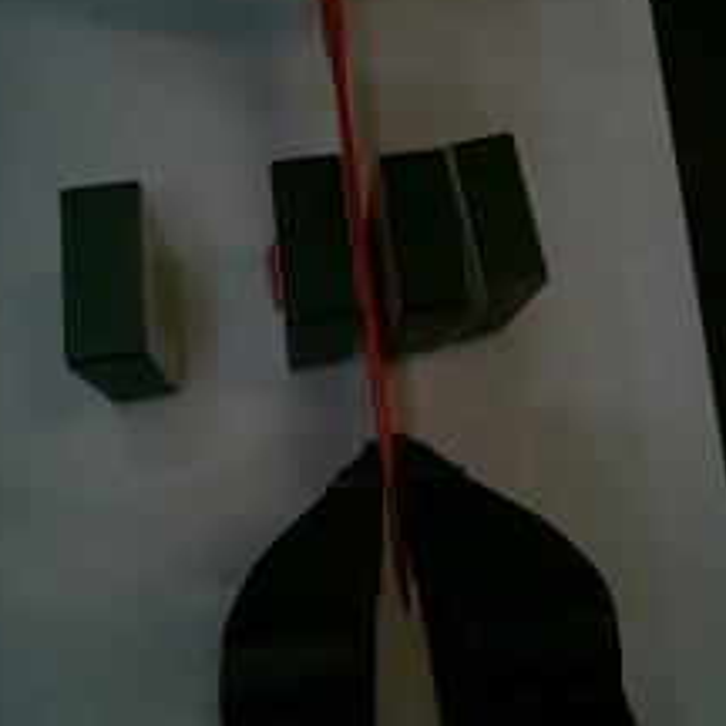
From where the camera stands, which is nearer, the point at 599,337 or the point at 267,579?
the point at 267,579

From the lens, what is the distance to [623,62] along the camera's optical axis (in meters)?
0.19

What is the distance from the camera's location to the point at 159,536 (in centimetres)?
14.6

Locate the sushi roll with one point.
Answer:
[405,253]

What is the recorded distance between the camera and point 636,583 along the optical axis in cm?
15.1

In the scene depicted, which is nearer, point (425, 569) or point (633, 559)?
point (425, 569)

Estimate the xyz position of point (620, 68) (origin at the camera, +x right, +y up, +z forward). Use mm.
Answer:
(96, 82, 190)

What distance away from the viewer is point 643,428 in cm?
16.2

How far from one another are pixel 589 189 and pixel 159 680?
177 millimetres

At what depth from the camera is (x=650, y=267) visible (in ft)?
0.57

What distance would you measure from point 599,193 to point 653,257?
2.5 centimetres

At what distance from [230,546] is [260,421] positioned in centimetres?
2.8

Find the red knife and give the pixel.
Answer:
(354, 220)

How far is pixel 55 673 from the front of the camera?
137 millimetres

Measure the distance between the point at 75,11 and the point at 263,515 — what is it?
142 millimetres

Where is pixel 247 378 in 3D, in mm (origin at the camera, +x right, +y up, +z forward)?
(-35, -3, 156)

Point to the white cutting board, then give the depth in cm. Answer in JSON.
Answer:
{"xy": [640, 455], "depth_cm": 16.0}

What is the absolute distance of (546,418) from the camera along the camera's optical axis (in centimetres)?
16.0

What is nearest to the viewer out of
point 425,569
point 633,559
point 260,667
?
point 260,667

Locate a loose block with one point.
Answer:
[119,280]

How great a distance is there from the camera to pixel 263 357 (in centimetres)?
15.8
